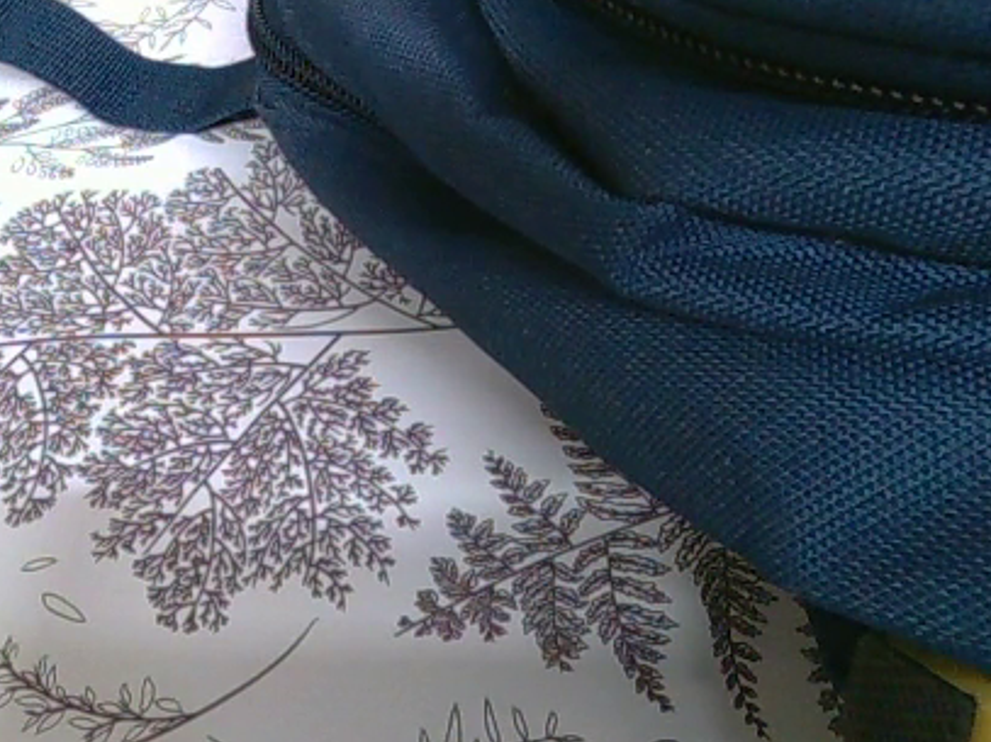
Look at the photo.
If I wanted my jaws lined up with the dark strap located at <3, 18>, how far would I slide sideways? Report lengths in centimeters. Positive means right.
-9
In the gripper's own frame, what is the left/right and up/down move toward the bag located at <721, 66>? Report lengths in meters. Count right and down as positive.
[+0.03, -0.06]
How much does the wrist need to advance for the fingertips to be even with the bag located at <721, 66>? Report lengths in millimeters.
22
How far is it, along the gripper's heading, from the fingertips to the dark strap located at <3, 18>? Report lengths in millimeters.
167
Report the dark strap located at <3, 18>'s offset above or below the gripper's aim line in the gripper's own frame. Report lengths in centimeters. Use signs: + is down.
-4
